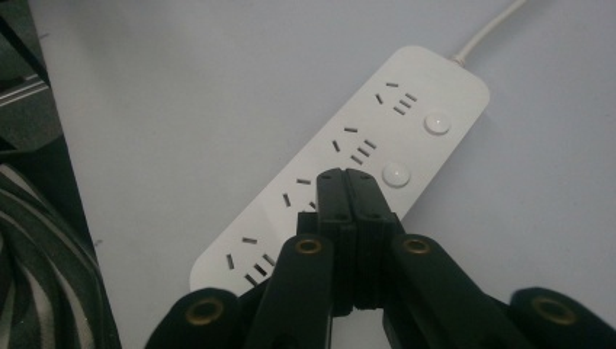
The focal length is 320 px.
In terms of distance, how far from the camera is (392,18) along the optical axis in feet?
0.864

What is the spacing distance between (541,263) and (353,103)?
0.476 feet

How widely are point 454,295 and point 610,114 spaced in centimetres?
26.0

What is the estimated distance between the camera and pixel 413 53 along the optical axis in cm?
20.7

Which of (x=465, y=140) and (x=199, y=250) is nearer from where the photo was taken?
(x=199, y=250)

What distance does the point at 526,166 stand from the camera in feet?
0.682

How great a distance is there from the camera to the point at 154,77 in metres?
0.245

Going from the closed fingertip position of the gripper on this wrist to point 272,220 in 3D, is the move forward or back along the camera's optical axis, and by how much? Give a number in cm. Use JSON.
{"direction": "forward", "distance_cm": 5.4}

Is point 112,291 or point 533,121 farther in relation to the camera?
point 533,121

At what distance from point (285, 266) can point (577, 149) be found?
0.242m

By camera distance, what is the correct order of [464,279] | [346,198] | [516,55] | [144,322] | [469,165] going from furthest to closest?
[516,55] > [469,165] > [144,322] > [346,198] > [464,279]

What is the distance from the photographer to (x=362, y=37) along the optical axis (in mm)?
256

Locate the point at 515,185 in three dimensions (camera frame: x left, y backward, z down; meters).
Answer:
(-0.134, -0.203, 0.007)

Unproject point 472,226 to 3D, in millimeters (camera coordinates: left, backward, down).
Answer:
(-102, -193, 32)

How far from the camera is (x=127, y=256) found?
19.2cm

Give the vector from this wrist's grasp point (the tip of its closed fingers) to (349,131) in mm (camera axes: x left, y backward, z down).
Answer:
(-16, -74, -32)

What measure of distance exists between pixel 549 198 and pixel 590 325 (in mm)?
185

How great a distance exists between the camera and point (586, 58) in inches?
9.47

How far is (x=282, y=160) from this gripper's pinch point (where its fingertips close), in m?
0.107

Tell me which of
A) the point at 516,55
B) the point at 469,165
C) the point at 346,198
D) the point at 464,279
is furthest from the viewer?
the point at 516,55

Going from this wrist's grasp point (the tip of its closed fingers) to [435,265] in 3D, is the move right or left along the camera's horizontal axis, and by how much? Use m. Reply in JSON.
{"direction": "right", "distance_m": 0.016}

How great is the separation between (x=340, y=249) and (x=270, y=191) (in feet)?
0.345

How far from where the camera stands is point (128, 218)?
0.201 m

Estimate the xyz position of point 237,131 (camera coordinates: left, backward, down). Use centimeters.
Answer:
(5.0, -22.4, -3.0)

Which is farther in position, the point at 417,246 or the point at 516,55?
the point at 516,55

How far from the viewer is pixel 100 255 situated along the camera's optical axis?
0.632 feet

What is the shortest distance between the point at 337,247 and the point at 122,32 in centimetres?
28.7
